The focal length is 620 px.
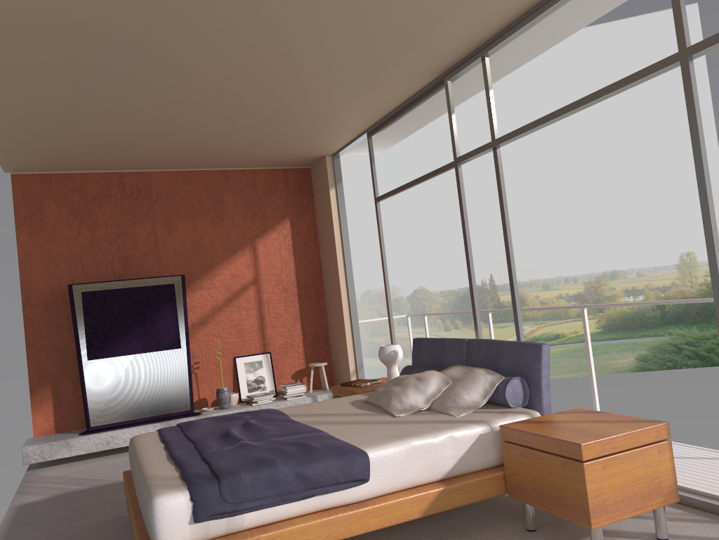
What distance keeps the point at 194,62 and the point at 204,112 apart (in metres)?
1.14

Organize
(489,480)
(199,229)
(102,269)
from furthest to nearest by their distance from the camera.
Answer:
(199,229) → (102,269) → (489,480)

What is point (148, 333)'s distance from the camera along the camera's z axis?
684cm

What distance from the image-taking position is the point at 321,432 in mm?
3689

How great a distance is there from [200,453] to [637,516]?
2420 millimetres

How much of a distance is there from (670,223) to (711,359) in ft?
16.1

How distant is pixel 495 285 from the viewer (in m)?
23.7

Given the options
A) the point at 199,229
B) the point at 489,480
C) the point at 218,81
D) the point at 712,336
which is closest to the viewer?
the point at 489,480

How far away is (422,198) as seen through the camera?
966 inches

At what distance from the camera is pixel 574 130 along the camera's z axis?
2296 centimetres

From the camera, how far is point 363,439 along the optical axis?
3433 millimetres

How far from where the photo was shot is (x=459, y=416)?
373 centimetres

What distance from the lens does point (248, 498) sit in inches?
115

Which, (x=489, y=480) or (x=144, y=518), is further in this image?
(x=489, y=480)

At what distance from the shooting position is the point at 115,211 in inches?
285

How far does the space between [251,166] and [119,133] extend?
2172 mm

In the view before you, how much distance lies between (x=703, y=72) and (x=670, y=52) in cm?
133

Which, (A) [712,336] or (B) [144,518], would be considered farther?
(A) [712,336]

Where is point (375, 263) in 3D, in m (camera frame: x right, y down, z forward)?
(0.63, -0.27, 25.02)

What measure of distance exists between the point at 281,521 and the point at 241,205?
5318 millimetres

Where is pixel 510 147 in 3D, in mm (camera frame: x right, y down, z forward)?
(5711, -4646, 23613)

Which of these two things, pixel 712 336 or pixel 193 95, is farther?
pixel 712 336

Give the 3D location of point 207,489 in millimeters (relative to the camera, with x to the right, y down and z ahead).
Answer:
(-699, 1009, 2863)
